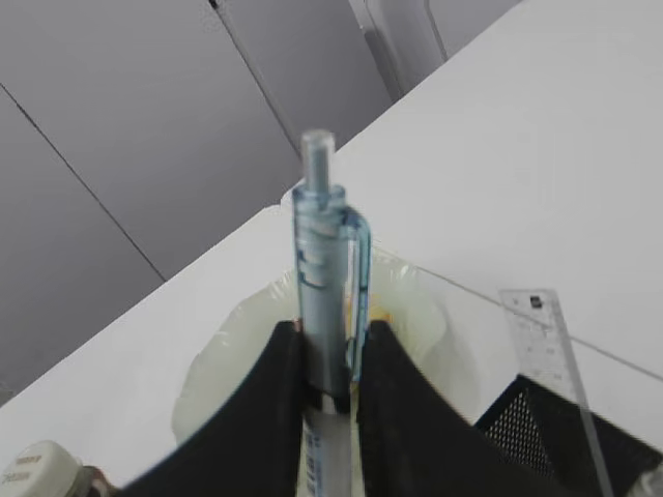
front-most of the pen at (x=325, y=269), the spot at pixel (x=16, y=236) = the pen at (x=325, y=269)
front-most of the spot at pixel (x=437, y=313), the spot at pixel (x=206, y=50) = the spot at pixel (x=437, y=313)
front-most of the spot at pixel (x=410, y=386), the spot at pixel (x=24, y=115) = the spot at pixel (x=410, y=386)
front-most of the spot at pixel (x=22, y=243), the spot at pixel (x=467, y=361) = the spot at pixel (x=467, y=361)
